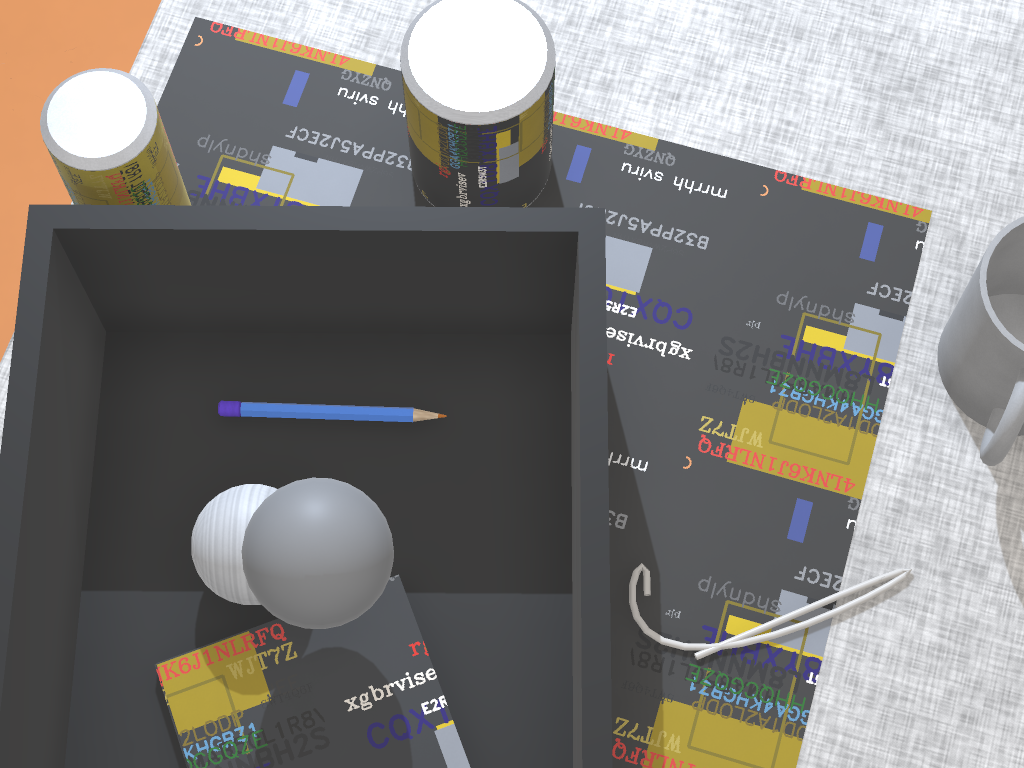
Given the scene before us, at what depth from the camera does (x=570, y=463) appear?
0.92 m

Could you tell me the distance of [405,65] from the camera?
879mm

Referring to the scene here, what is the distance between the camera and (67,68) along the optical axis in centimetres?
177.0

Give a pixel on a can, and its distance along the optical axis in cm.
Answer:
(479, 102), 87.0 cm

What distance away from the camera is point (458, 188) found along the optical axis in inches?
36.74

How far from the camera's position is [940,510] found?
91.1 centimetres

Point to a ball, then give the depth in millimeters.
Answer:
[317,553], 789 millimeters

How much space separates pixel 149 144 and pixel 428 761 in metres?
0.31

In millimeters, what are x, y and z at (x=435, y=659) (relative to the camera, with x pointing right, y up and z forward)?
(-36, -131, 880)

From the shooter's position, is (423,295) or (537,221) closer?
(537,221)

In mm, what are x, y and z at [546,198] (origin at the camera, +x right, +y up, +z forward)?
(18, 97, 974)

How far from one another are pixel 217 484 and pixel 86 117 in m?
0.19

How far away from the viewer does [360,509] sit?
31.69 inches

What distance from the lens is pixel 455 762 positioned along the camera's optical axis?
852 millimetres

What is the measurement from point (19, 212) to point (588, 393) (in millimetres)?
1044

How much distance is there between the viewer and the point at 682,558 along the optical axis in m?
0.90

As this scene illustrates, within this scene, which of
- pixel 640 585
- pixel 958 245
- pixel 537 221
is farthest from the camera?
pixel 958 245

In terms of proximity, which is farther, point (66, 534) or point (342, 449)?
point (342, 449)

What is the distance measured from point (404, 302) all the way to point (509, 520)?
0.12m
